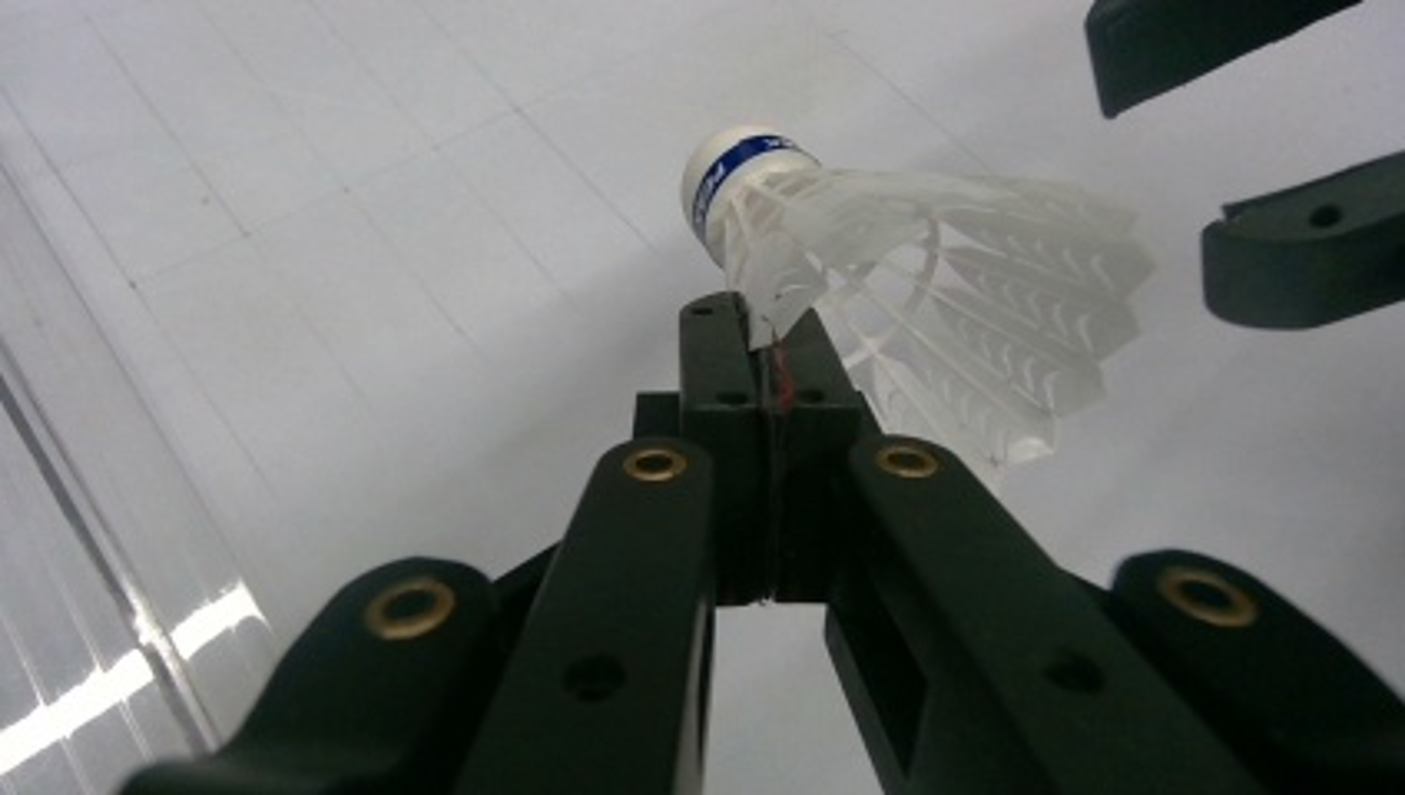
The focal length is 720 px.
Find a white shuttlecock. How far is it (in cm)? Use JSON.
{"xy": [962, 273], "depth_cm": 10.1}
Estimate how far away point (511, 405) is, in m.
0.190
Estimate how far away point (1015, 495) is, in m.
0.200
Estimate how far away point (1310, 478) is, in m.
0.217
